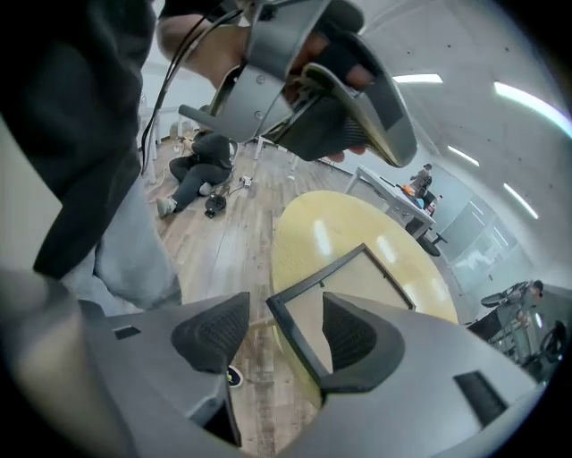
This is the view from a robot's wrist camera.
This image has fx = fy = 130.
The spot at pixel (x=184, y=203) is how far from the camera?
42.3 in
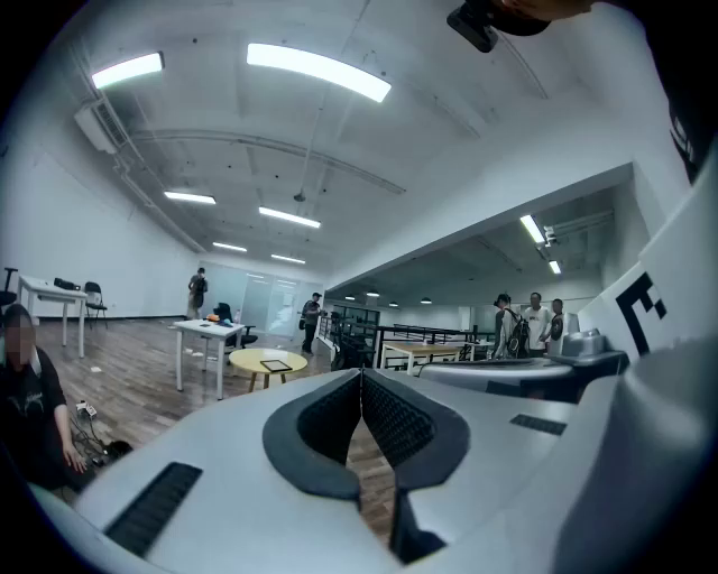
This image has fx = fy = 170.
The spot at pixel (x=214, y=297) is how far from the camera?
208.8 in
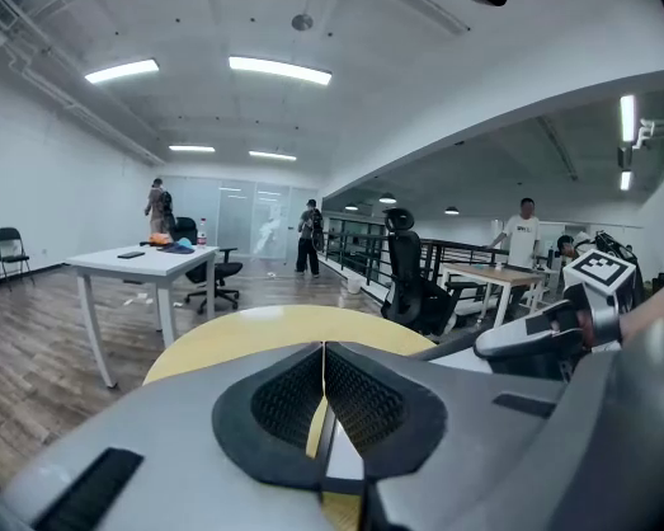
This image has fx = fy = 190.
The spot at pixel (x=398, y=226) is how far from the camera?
50.6 in
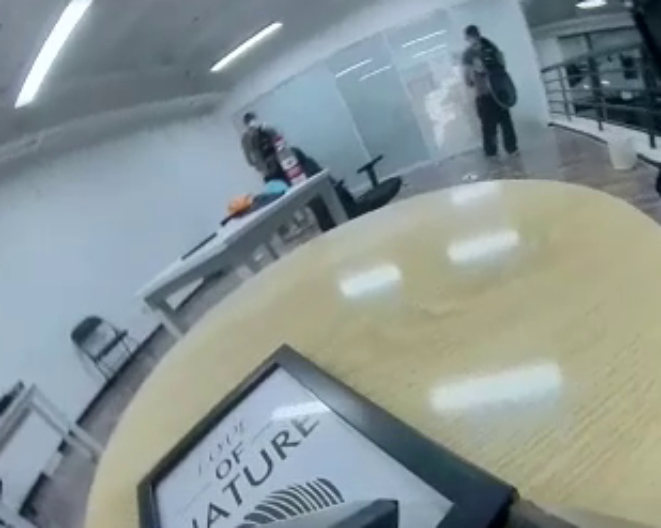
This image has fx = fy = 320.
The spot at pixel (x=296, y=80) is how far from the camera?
229.3 in
